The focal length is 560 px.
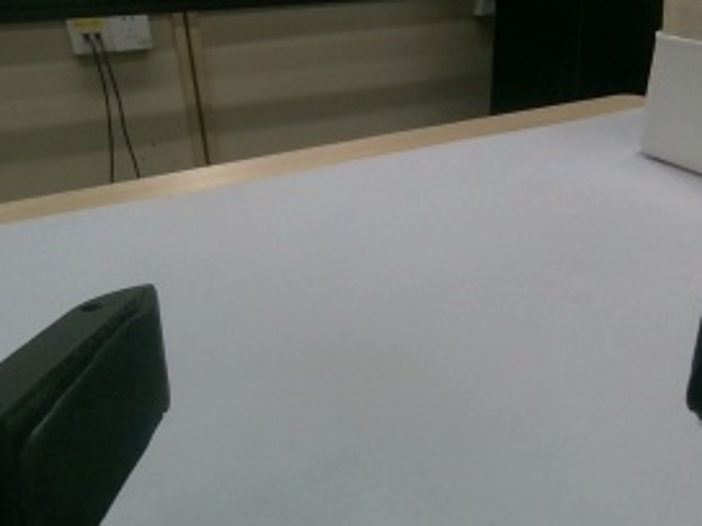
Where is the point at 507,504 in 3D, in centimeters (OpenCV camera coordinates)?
(5.3, 8.1, 18.5)

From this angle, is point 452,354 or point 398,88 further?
point 398,88

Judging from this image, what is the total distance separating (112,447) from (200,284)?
0.232m

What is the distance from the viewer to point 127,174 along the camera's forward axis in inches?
56.98

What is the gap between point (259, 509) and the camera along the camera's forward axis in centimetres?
18.7

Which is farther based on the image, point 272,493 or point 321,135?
point 321,135

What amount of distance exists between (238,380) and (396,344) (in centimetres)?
7.2

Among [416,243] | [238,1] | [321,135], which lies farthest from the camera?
[321,135]

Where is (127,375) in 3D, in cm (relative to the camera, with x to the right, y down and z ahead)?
(-3.2, 1.6, 8.1)

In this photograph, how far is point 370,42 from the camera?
5.336 ft

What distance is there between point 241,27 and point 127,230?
123.0cm

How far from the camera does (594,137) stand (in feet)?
1.615

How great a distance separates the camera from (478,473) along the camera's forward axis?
0.642ft

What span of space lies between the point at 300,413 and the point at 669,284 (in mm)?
212

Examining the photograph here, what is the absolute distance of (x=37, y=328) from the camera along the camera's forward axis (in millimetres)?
273

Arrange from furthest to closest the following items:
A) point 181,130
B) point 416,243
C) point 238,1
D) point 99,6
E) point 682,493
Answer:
point 181,130 > point 238,1 > point 99,6 > point 416,243 > point 682,493

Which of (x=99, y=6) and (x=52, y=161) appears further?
(x=52, y=161)

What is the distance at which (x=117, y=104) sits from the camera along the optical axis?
4.463ft

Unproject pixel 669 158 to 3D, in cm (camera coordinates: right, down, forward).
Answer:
(25.1, -8.2, 43.3)

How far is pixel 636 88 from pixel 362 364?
1.334 meters

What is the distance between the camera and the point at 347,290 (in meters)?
0.297

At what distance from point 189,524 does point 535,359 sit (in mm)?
156

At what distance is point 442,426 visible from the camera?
215 mm
